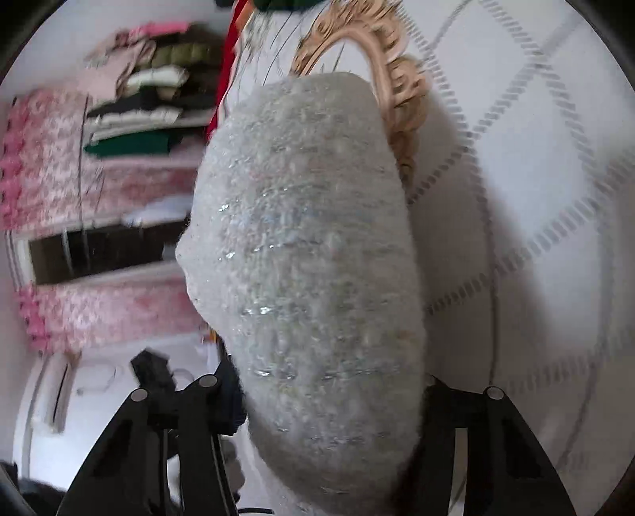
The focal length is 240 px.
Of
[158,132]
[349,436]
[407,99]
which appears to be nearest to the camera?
[349,436]

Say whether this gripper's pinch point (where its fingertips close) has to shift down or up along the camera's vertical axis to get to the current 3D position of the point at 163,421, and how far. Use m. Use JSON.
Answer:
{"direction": "down", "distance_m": 0.022}

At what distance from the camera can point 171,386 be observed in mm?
247

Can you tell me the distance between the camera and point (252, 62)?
0.27 m

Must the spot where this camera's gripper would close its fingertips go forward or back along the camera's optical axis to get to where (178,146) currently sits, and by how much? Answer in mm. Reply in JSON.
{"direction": "forward", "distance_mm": 1174}

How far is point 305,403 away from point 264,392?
13 millimetres

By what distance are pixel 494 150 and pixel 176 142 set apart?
5.790ft

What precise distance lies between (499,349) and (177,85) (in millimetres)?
1694

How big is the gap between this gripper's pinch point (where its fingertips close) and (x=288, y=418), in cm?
7.1

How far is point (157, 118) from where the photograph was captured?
100.4 cm

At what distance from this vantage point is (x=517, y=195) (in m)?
0.06

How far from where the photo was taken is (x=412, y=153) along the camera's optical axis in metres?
0.10

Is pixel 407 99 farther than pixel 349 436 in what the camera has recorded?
Yes

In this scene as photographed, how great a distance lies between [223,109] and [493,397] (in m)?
0.61

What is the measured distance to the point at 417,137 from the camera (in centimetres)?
9.4

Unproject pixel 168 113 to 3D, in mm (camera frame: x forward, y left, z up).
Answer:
(1029, 906, 911)

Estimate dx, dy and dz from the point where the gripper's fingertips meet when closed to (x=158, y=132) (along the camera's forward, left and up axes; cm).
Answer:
(100.1, 104.2, 89.2)

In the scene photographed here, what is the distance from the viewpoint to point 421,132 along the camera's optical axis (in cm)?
9.1

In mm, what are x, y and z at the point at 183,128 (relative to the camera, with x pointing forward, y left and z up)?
(1232, 904, 903)

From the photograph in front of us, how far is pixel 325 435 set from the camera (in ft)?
0.18

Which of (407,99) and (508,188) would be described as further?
(407,99)

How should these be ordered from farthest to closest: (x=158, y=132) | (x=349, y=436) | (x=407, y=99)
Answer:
(x=158, y=132), (x=407, y=99), (x=349, y=436)

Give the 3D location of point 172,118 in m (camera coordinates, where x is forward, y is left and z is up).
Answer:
(1.074, 0.901, 0.896)

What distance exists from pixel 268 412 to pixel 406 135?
12.7 centimetres

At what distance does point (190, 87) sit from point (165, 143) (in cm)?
40.6

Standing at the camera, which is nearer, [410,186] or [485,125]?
[485,125]

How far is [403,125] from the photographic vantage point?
9.9cm
